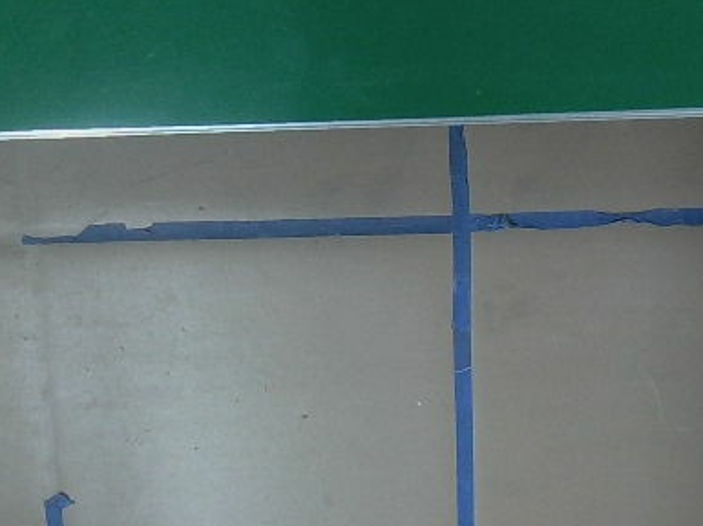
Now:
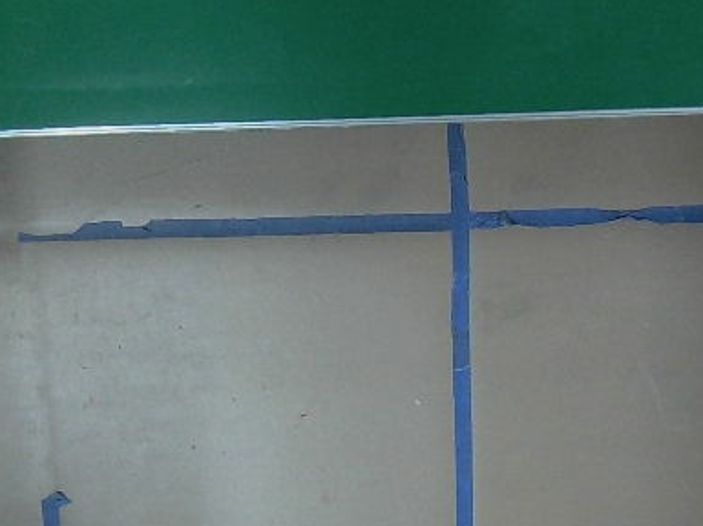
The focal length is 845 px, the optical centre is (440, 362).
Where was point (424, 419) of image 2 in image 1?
[425, 420]
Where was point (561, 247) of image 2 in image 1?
[562, 249]
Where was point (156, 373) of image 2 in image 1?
[158, 374]
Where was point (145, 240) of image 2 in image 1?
[148, 242]
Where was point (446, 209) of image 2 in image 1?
[447, 211]
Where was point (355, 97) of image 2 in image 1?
[357, 100]
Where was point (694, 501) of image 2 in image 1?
[694, 502]
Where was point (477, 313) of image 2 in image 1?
[478, 314]
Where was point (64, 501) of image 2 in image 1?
[67, 502]
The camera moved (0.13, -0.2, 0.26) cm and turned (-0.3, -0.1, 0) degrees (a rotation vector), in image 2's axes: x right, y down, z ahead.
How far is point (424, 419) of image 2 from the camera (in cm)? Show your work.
In image 1: (425, 420)
Lens distortion: small
Without the rotation = (425, 420) rotated by (0.3, 0.1, 0) degrees = (426, 416)
Parallax in y = 416 - 419 = -3 px, too small to triangulate
Estimated depth: about 49.7 cm
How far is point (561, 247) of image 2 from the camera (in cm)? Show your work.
In image 1: (562, 249)
Lens distortion: small
Without the rotation = (562, 249) rotated by (0.3, 0.1, 0) degrees = (564, 244)
Parallax in x = 564 - 561 = 3 px, too small to triangulate
Estimated depth: about 48.1 cm
